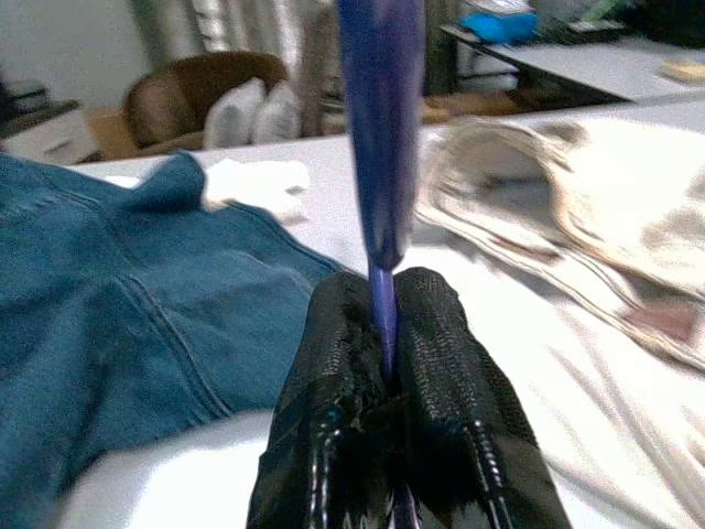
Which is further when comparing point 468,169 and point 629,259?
point 468,169

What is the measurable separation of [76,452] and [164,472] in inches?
1.75

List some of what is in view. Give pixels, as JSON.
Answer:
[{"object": "purple wire", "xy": [379, 131]}]

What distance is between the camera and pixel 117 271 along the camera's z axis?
32.8 centimetres

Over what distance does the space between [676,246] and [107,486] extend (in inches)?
13.91

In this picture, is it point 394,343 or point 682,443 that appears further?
point 682,443

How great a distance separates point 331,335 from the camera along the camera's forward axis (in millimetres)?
68

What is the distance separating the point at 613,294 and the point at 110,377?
302 mm

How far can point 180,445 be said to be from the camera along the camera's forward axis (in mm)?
236

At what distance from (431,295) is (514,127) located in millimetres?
272

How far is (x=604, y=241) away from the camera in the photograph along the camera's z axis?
0.28 metres

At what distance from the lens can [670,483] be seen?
0.641 feet

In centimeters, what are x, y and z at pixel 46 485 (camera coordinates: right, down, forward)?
(-13.9, 10.3, 20.0)

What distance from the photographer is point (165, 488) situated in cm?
21.7

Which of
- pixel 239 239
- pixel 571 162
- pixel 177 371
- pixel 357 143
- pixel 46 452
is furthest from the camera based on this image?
pixel 239 239

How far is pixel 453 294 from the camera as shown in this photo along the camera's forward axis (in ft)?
0.27

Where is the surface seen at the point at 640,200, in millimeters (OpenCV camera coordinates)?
(194, -39, 295)

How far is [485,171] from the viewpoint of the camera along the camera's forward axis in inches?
14.62
